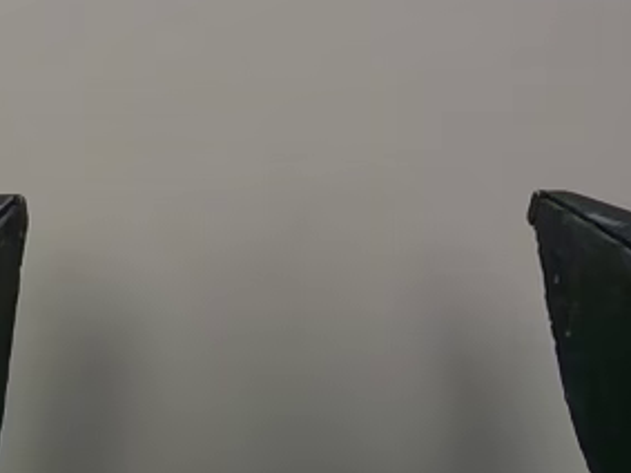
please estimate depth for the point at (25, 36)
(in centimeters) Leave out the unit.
18.4

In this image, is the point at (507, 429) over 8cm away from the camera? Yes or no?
yes

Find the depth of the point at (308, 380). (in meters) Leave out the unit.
0.191

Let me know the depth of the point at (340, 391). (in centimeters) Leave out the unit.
19.2

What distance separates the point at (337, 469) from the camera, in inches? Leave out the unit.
7.4

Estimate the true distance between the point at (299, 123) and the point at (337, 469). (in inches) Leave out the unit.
3.0

